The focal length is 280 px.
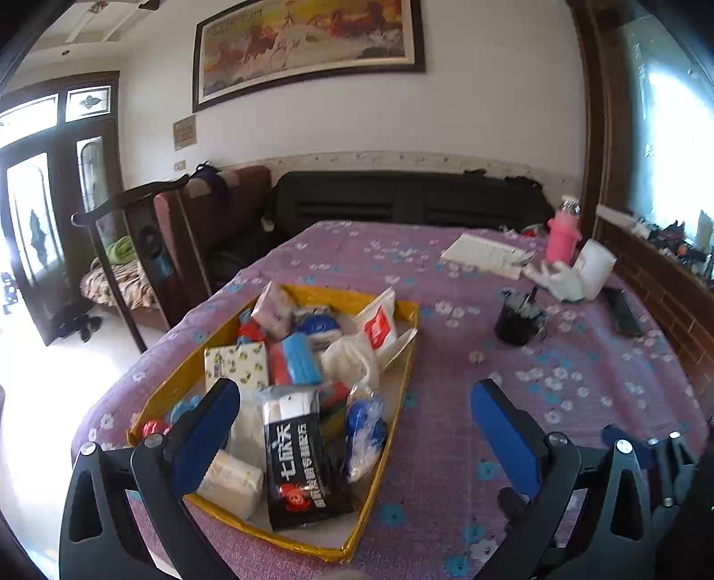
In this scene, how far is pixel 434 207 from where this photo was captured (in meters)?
1.52

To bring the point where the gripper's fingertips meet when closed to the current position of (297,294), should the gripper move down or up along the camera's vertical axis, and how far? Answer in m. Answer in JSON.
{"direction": "up", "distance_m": 0.043}

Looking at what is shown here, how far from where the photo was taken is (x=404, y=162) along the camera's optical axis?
163.3cm

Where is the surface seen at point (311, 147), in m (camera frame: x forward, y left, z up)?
(1.714, 0.314, 1.082)

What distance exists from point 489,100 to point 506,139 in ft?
0.98

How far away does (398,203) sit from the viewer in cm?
154.5

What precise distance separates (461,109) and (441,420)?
1860mm

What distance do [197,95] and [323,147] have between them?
1357 millimetres

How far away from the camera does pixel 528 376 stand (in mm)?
289

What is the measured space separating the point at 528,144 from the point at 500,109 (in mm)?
300

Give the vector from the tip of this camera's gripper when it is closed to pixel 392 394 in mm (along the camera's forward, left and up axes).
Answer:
(136, -37, -61)

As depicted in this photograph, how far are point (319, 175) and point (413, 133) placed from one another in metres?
0.68

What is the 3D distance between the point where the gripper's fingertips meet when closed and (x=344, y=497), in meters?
0.12

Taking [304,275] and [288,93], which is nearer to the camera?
[304,275]

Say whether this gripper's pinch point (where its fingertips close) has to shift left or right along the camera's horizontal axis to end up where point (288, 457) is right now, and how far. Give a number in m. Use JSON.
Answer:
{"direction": "left", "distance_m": 0.051}

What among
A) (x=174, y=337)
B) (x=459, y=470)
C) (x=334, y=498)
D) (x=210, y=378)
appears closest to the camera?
(x=334, y=498)

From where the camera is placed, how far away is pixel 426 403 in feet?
0.89

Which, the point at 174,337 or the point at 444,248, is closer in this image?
the point at 174,337

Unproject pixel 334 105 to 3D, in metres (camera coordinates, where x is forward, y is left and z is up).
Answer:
(1.537, 0.148, 1.332)

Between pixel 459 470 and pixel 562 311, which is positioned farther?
pixel 562 311

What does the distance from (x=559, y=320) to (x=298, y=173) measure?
1.76m

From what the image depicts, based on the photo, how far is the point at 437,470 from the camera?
0.20 metres

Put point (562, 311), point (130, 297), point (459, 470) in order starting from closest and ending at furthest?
point (459, 470) < point (562, 311) < point (130, 297)

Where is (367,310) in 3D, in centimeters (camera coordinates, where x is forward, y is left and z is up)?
(38.2, -1.6, -1.4)

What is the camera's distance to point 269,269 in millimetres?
541

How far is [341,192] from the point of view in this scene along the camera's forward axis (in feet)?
5.33

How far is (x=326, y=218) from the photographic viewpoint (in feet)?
5.41
